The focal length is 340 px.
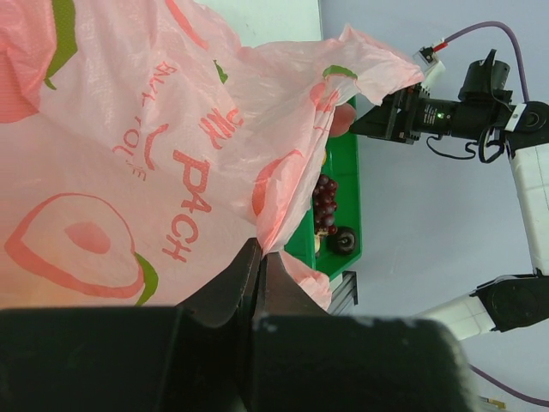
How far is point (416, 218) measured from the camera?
0.770 metres

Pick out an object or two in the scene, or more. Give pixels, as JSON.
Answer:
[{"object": "pink film", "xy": [154, 145]}]

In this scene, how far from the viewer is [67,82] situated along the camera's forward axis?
0.215m

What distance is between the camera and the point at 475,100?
49.0cm

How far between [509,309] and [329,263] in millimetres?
305

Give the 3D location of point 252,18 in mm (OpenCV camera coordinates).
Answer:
(-36, -287, 514)

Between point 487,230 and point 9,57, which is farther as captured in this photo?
point 487,230

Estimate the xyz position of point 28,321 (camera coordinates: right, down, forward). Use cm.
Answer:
(-2.4, 1.1, 3.2)

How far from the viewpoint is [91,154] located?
0.219m

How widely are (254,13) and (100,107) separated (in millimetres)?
390

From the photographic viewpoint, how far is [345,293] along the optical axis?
0.843 m

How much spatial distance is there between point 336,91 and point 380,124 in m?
0.408

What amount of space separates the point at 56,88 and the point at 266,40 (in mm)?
403

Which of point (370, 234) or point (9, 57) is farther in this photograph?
point (370, 234)

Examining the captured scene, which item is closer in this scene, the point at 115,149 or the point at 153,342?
the point at 153,342

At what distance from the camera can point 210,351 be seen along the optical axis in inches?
1.81

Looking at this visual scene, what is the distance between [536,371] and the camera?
70.8cm

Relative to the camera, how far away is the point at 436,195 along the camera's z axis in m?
0.738
